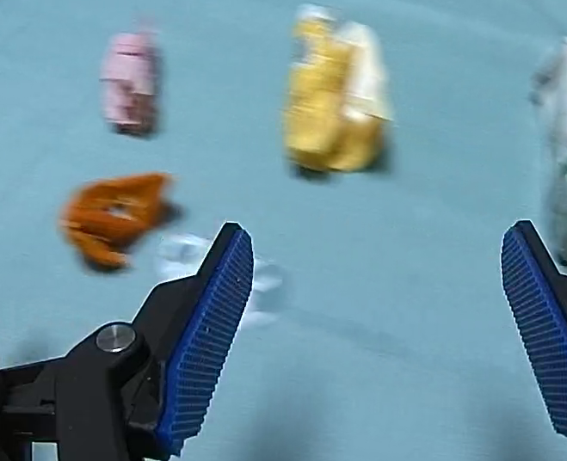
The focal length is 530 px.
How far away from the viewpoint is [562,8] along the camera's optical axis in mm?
277

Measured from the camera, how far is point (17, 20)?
286 mm

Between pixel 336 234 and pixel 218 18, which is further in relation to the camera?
pixel 218 18

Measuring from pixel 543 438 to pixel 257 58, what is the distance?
0.702 ft

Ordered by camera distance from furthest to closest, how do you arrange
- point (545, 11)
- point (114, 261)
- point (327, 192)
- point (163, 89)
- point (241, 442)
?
point (545, 11)
point (163, 89)
point (327, 192)
point (114, 261)
point (241, 442)

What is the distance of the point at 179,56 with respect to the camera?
26.0 centimetres

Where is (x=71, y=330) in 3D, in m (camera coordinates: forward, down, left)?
(0.184, 0.040, 0.079)

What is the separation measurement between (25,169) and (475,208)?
0.650ft

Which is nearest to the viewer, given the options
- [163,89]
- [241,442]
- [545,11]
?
[241,442]

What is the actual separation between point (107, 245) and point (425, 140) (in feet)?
0.463

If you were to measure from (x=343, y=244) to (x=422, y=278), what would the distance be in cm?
3.2

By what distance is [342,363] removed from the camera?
0.579ft

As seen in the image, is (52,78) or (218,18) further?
(218,18)

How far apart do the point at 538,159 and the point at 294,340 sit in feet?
0.437

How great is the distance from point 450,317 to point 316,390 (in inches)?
2.12

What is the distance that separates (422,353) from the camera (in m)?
0.176

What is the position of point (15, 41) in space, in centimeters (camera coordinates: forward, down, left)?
(27.5, -10.1, 16.5)

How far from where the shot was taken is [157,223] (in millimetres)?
208

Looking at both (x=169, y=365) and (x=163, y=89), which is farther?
(x=163, y=89)

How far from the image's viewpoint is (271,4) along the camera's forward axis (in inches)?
11.10

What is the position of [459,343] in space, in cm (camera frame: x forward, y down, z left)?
(17.7, 4.2, -5.9)

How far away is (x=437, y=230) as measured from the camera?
0.661ft

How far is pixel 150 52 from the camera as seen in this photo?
9.36 inches
